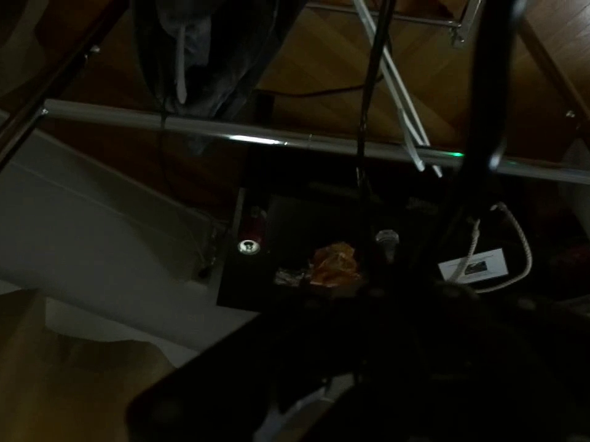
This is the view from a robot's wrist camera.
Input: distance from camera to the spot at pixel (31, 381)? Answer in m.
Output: 1.013 meters, roughly.
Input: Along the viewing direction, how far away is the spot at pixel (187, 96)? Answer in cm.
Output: About 62.1 centimeters from the camera.
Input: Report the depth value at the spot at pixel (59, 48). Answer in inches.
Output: I'd say 52.2 inches.
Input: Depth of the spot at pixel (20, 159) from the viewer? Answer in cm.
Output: Roughly 144.6 centimeters.
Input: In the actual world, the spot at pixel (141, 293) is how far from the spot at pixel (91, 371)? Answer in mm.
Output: Looks like 361 millimeters.
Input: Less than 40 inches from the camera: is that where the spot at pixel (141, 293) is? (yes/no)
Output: no
